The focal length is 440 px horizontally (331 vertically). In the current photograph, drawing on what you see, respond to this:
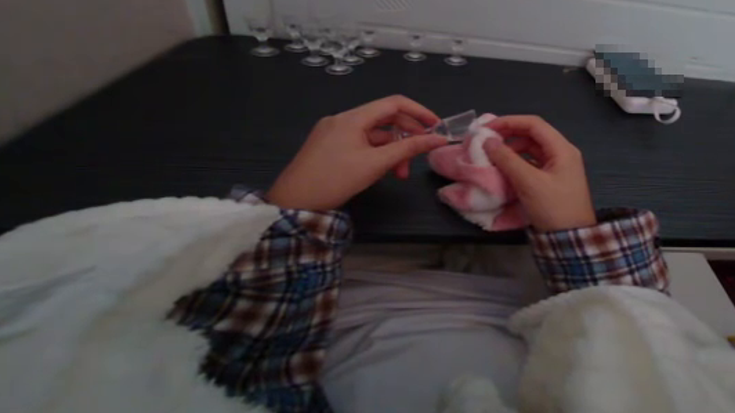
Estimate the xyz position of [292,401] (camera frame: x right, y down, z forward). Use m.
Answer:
(-0.028, 0.119, 0.285)

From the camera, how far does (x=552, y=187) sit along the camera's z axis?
27.5cm

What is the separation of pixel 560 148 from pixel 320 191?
15.6 centimetres

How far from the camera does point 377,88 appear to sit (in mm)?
621

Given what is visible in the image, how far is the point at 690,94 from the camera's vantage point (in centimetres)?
51.2

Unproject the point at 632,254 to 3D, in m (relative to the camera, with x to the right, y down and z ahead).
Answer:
(0.157, 0.046, 0.258)

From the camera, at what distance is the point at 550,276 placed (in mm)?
289

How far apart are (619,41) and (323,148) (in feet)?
1.561

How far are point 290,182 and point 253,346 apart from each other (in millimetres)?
106

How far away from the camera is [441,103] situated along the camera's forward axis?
576 millimetres

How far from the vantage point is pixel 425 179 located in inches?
15.07

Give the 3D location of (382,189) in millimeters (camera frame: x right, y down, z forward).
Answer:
(11, -17, 390)

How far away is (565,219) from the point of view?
278 millimetres

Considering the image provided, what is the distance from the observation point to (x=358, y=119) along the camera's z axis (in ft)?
0.992

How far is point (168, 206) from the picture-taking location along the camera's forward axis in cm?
22.6
